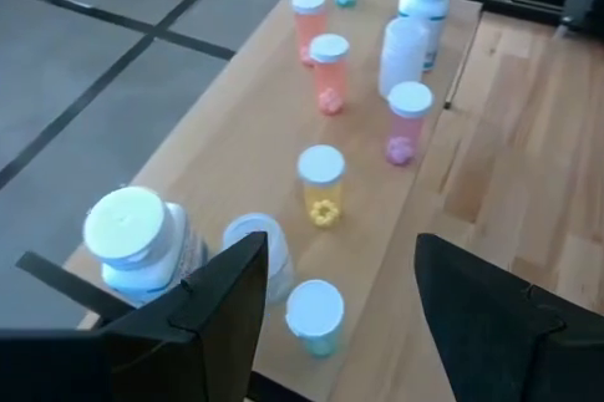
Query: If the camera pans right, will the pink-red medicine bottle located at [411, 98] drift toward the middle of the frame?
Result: yes
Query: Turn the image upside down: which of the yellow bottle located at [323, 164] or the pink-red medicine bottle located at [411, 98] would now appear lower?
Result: the pink-red medicine bottle
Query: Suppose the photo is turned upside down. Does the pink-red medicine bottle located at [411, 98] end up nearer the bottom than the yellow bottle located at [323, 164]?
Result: yes
